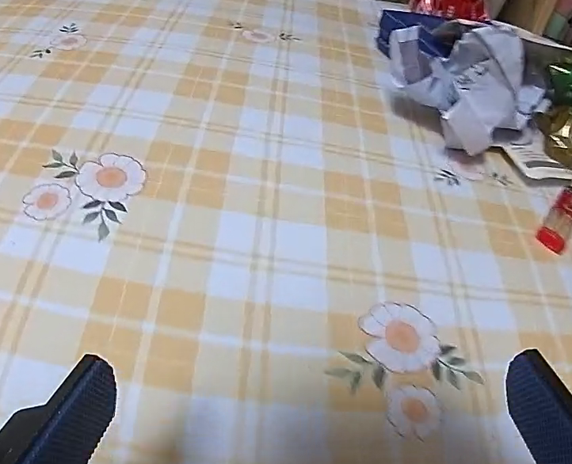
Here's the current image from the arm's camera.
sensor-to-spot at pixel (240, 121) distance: 12.4 in
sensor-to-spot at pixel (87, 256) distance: 8.5 in
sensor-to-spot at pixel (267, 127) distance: 12.4 in
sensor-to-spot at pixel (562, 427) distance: 3.1 in
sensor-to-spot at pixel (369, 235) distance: 10.4 in
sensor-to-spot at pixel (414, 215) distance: 11.2 in
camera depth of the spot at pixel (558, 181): 13.9 in
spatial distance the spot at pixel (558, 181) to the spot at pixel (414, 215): 6.4 in
